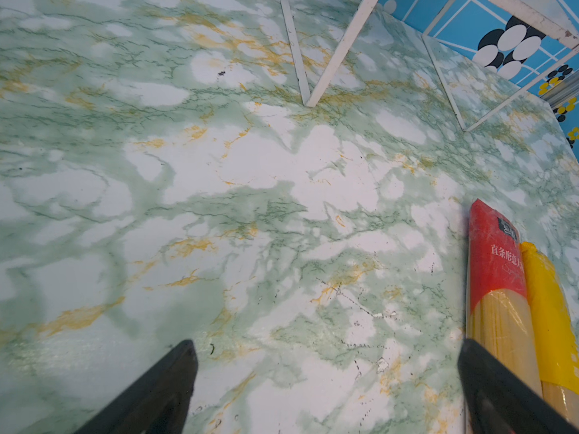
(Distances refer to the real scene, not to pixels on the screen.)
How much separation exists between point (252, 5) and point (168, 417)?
1.213 ft

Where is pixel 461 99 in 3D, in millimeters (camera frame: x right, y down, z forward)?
(303, -194, 424)

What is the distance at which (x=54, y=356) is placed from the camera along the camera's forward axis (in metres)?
0.167

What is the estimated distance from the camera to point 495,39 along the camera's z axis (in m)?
0.504

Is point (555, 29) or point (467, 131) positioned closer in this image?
point (555, 29)

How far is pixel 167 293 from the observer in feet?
0.629

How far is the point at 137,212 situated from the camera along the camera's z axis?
202 mm

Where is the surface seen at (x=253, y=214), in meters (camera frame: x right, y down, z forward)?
(-0.027, -0.003, 0.228)

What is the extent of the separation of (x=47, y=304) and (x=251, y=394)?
12.7 centimetres

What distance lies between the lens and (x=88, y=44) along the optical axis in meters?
0.231

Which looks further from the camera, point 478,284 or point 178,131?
point 478,284

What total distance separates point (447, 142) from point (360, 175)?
0.184 m

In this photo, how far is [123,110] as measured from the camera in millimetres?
223

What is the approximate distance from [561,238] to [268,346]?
0.498m

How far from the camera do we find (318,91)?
0.267 m

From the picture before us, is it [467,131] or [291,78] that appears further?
[467,131]

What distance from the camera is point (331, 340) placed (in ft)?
0.704

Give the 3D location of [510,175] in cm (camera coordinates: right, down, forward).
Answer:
(36.8, -6.3, 39.6)

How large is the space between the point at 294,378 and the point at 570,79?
900 mm

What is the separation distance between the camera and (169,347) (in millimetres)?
183

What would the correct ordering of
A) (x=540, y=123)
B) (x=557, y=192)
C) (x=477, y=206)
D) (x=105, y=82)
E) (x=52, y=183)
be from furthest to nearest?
(x=540, y=123)
(x=557, y=192)
(x=477, y=206)
(x=105, y=82)
(x=52, y=183)

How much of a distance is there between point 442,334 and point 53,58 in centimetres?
39.1

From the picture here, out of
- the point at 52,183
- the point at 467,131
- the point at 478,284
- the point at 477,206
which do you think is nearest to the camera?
the point at 52,183
